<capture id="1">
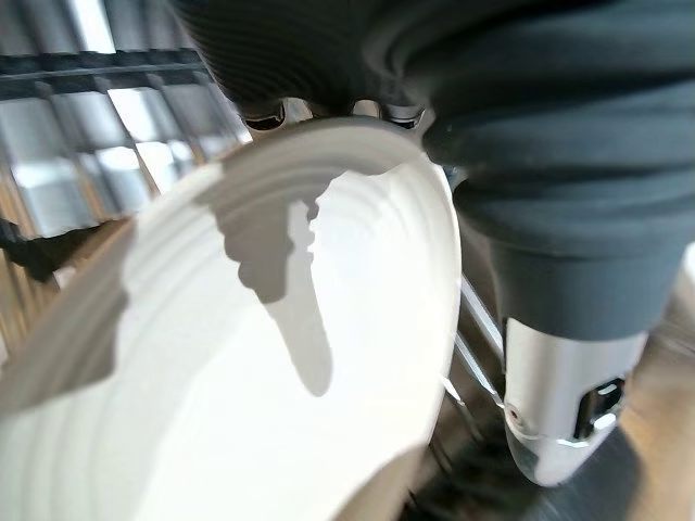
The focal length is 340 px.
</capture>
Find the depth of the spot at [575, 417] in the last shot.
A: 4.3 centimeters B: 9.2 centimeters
B: 9.2 centimeters
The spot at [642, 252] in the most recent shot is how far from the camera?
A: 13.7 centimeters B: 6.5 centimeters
B: 6.5 centimeters
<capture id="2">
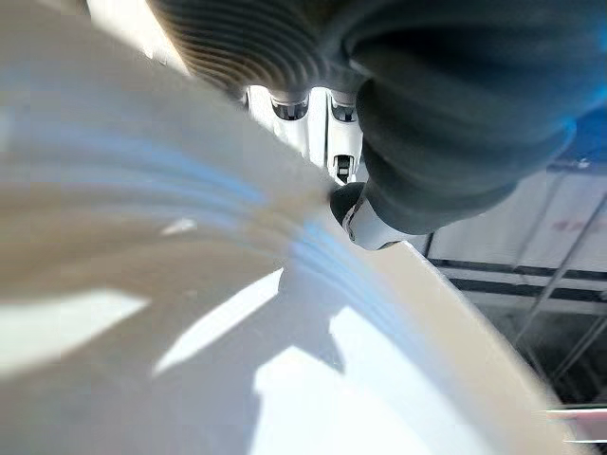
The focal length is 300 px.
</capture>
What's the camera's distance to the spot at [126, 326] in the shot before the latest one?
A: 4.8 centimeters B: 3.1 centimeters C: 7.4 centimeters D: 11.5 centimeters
D: 11.5 centimeters
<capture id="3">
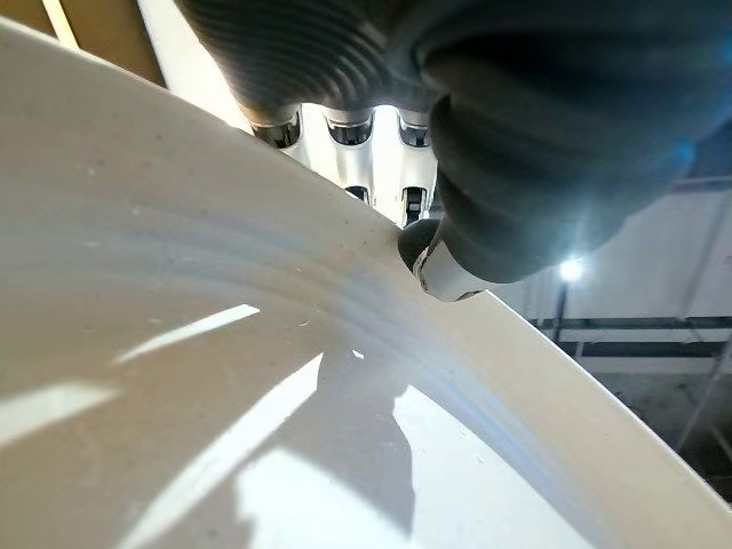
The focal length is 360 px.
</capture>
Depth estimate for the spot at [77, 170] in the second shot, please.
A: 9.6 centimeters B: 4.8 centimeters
A: 9.6 centimeters
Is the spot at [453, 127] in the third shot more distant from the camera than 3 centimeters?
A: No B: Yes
B: Yes
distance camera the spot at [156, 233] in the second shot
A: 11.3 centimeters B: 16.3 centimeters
A: 11.3 centimeters
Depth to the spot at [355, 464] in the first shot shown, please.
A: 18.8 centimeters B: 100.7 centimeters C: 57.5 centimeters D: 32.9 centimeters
A: 18.8 centimeters
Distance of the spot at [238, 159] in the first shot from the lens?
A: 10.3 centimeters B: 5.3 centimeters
A: 10.3 centimeters
